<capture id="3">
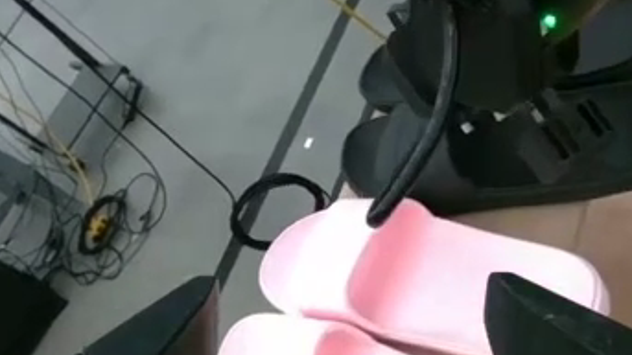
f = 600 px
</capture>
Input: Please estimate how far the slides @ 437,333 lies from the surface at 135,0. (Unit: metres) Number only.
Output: 3.57
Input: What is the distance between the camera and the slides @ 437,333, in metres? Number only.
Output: 0.37
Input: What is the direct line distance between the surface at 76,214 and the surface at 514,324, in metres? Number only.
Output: 2.81
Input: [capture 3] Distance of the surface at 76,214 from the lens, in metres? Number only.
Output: 2.66
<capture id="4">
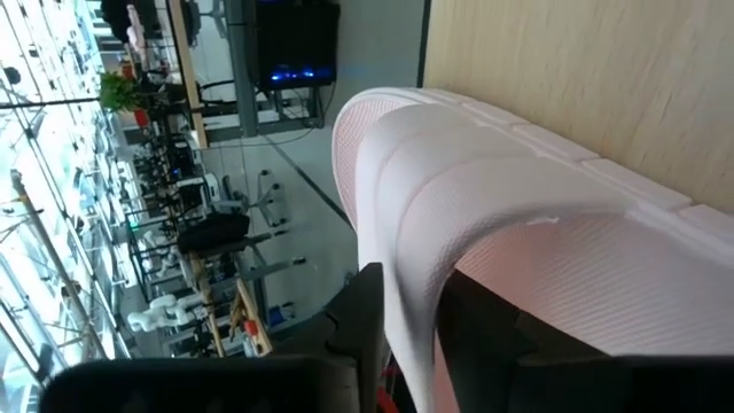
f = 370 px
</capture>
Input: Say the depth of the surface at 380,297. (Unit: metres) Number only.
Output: 0.09
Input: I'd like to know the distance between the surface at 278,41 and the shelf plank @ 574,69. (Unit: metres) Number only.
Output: 2.20
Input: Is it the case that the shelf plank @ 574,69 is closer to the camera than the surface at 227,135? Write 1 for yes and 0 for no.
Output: 1
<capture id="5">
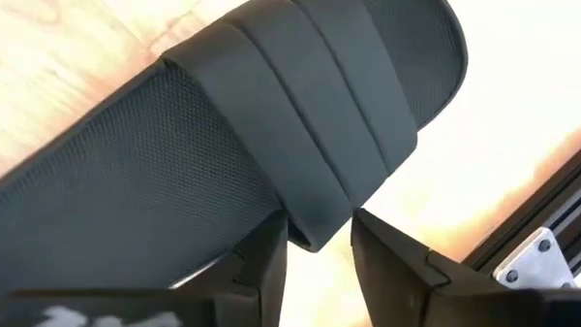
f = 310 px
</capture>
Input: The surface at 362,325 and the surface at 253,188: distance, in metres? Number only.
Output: 0.14
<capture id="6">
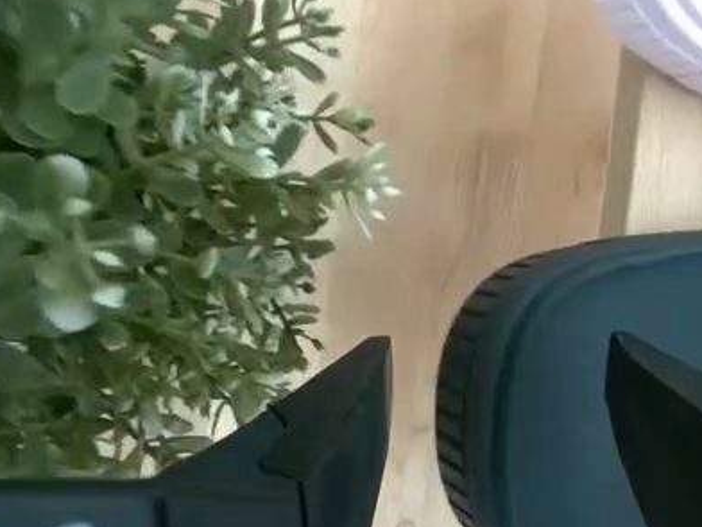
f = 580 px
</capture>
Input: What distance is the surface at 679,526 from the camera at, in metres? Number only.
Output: 0.07
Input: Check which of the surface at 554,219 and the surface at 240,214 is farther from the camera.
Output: surface at 554,219
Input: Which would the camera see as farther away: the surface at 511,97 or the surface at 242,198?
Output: surface at 511,97
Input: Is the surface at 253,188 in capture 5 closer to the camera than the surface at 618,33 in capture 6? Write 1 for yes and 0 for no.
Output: 0
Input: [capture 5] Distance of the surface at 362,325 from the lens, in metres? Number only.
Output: 0.22
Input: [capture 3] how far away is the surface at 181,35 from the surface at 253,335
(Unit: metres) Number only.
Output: 2.80
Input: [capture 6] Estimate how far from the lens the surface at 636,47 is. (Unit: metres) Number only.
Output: 0.13
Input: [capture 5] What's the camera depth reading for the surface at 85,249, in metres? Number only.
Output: 0.14
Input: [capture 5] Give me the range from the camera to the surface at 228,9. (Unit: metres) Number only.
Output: 0.14
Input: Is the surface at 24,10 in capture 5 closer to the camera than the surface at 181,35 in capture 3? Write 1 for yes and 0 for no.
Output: 1
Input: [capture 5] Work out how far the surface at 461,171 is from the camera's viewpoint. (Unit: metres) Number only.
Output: 0.21
